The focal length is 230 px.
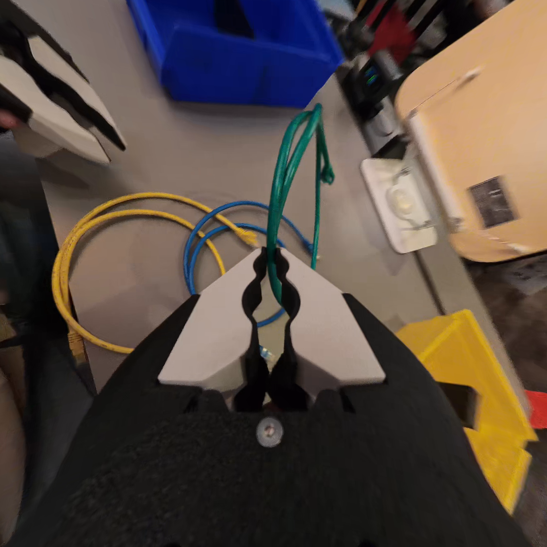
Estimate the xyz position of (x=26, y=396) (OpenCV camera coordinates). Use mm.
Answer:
(-282, 140, 263)

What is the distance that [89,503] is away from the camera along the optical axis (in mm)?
40

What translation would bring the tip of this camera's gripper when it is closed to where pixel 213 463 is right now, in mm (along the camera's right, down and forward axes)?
(-11, 52, -107)

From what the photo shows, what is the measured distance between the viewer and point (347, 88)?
559 mm

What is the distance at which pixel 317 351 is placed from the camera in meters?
0.07

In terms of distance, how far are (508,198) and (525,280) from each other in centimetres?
207.6

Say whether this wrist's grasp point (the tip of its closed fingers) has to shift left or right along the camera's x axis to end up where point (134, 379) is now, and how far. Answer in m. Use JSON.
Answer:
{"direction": "left", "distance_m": 0.038}

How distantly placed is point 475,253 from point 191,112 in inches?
19.46

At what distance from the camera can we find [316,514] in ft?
0.13

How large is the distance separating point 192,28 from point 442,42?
3175 mm

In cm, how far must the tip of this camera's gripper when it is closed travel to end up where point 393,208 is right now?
46.2

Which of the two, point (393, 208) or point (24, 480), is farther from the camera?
point (393, 208)

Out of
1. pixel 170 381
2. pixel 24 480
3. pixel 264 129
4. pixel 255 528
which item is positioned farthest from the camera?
pixel 264 129

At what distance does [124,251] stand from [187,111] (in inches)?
9.66

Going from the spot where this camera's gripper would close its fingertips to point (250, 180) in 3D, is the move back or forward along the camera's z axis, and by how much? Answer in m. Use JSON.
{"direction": "forward", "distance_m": 0.220}

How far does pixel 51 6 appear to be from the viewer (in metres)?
0.31

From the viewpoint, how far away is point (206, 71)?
0.32 m

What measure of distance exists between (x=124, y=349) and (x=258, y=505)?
0.837 ft

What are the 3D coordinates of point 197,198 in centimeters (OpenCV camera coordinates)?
(-10.7, -10.6, 32.6)

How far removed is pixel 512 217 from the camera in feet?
1.09

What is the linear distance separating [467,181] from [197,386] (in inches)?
18.54

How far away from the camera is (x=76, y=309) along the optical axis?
0.780 feet

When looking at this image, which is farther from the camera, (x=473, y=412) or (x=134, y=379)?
(x=473, y=412)

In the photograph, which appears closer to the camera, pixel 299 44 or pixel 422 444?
pixel 422 444

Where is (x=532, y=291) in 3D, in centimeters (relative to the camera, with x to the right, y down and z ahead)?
(182.3, 12.9, 161.3)

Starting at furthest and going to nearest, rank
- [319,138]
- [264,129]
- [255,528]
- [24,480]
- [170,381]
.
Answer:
[264,129] > [24,480] > [319,138] > [170,381] > [255,528]

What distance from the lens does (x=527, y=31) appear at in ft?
1.03
